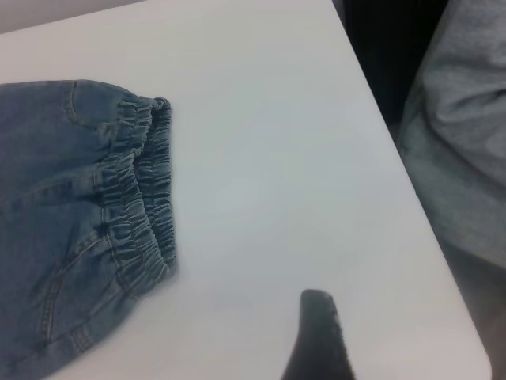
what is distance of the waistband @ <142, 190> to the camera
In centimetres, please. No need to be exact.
Measured from the camera, the waistband @ <142, 190> is 49 centimetres away.
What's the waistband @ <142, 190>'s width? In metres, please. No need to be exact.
The real-world width of the waistband @ <142, 190> is close to 0.07 metres.
